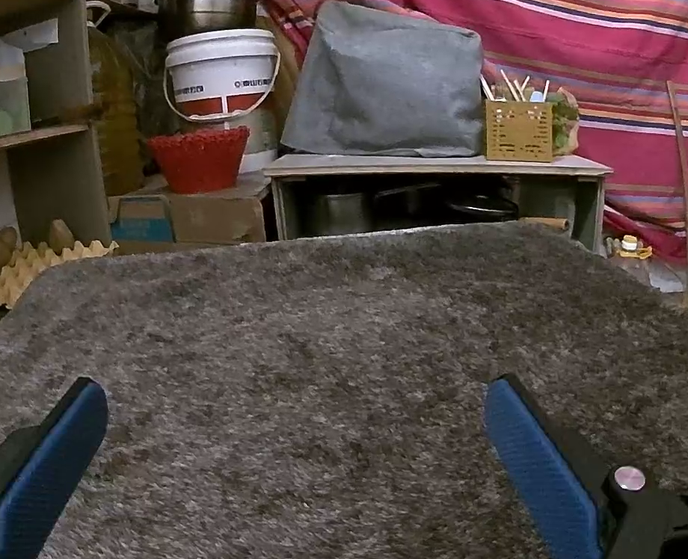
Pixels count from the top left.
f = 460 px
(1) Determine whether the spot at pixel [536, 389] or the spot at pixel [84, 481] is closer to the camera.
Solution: spot at pixel [84, 481]
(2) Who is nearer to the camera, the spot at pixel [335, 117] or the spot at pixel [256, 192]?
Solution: spot at pixel [256, 192]
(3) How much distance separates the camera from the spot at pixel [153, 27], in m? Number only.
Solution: 1.054
